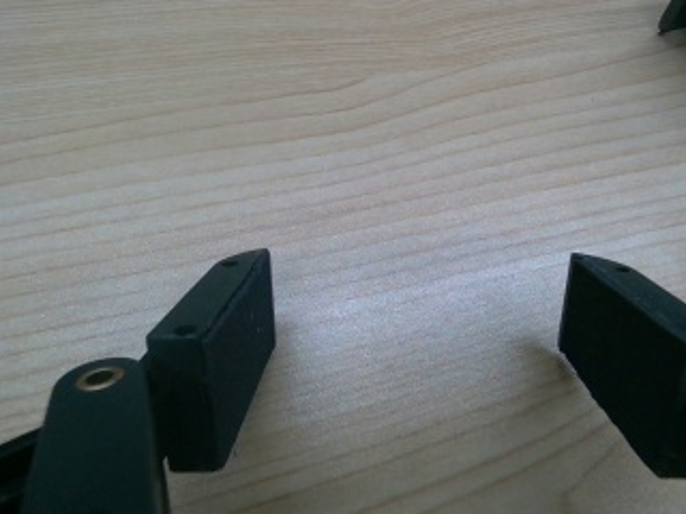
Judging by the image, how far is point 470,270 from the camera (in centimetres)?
11.8

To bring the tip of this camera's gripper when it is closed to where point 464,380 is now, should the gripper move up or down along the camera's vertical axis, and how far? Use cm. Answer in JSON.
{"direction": "down", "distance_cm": 2.1}

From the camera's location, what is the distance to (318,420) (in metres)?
0.101

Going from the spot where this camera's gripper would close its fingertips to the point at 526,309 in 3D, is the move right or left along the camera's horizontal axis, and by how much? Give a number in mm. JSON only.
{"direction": "right", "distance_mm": 28}

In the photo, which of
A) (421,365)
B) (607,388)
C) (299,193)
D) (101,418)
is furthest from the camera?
(299,193)

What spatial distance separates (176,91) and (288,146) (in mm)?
43

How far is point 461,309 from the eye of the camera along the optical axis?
113 mm

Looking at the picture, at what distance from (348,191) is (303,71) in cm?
5.1

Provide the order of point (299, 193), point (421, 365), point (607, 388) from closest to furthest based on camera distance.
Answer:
point (607, 388) < point (421, 365) < point (299, 193)

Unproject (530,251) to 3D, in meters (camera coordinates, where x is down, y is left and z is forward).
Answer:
(-0.001, -0.050, 0.121)

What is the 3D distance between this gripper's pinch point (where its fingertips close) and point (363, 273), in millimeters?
13

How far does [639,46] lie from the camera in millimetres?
161

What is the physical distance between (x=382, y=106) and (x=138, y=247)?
0.083m

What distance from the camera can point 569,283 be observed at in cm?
8.9

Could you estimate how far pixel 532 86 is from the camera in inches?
5.95

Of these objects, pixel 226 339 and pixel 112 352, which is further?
pixel 112 352

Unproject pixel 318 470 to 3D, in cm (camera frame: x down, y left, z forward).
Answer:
(4.4, 0.5, 9.6)

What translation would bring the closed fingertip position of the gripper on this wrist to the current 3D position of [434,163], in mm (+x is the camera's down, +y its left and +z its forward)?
(-35, -10, 23)

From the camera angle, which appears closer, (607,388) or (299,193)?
(607,388)

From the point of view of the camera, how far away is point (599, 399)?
0.270 feet

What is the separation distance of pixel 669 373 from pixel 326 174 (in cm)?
9.6

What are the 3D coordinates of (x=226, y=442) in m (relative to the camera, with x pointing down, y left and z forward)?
(0.028, 0.017, 0.071)

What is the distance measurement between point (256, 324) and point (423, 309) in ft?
0.150

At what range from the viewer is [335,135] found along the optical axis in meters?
0.141

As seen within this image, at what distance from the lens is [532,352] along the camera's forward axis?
4.22 inches

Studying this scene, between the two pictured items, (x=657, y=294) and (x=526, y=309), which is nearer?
(x=657, y=294)

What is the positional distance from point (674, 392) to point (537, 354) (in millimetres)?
44
